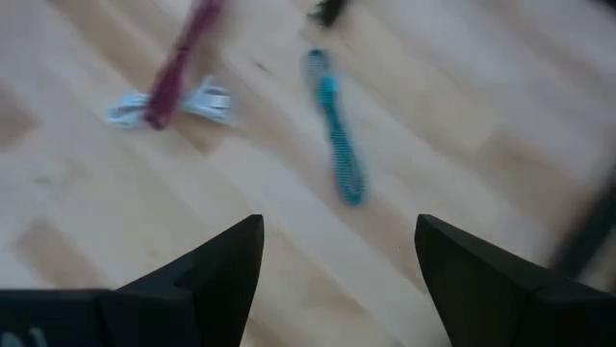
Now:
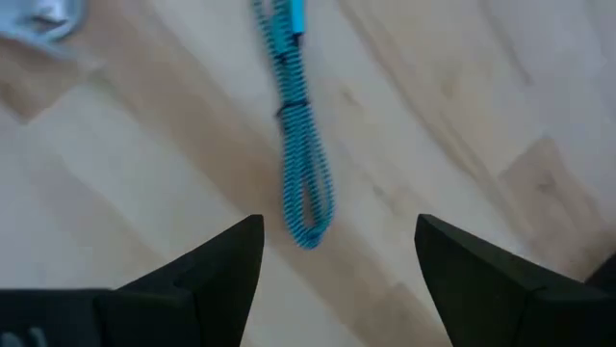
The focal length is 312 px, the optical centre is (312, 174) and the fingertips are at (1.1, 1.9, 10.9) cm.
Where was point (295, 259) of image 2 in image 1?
[346, 215]
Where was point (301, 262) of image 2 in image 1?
[350, 217]
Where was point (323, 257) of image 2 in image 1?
[366, 216]
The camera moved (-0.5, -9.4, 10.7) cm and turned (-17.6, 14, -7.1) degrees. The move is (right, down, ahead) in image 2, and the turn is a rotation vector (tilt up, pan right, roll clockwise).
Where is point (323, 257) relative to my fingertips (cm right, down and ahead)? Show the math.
Match in image 1: (366, 216)
Lens distortion: small
Without the rotation = (366, 216) rotated by (17.6, -14, 7.1) degrees = (289, 121)
Parallax in y = 121 - 257 = -136 px
Pixels from centre = 121 - 174 = -53 px
Depth = (focal length × move down - pixels from centre × move ahead) / parallax = (312 × (-9.4) - (-53) × 10.7) / (-136) = (-2932.8 - (-567.1)) / (-136) = -2365.7 / (-136) = 17.4 cm
Right of the camera = (x - centre x) × depth / focal length = (323 - 312) × 17.4 / 312 = 0.6 cm
Down from the camera = (y - centre y) × depth / focal length = (257 - 174) × 17.4 / 312 = 4.6 cm
From the fingertips = (right, down, depth) - fingertips = (0.6, 4.6, 17.4) - (1.1, 1.9, 10.9) = (-0.5, 2.7, 6.5) cm
Would closing now pinch that exact spot? no
